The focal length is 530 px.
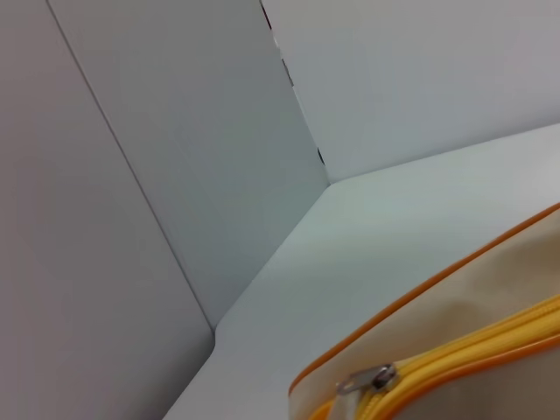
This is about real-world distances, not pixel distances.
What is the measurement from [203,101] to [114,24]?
138 millimetres

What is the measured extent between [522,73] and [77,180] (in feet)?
1.94

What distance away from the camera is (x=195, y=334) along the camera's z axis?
20.86 inches

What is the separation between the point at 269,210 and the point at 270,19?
1.062ft

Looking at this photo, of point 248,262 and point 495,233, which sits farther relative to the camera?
point 248,262

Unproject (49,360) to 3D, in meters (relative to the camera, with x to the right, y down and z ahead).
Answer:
(-0.163, 0.108, 0.390)

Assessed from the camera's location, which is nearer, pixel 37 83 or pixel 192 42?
pixel 37 83

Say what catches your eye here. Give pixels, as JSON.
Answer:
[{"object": "food bag", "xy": [455, 350]}]

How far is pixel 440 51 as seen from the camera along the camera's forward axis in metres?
0.76

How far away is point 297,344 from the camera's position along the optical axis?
1.536 feet

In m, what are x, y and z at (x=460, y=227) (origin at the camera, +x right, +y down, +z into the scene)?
(0.191, 0.016, 0.550)

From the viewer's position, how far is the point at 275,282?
60.9 centimetres

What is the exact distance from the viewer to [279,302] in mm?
557

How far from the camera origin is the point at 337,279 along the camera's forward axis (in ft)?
1.81

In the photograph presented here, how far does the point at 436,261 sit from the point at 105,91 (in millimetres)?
351

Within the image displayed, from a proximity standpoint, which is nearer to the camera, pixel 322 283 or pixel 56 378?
pixel 56 378

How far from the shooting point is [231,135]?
2.218 feet

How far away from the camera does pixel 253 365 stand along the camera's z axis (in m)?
0.47
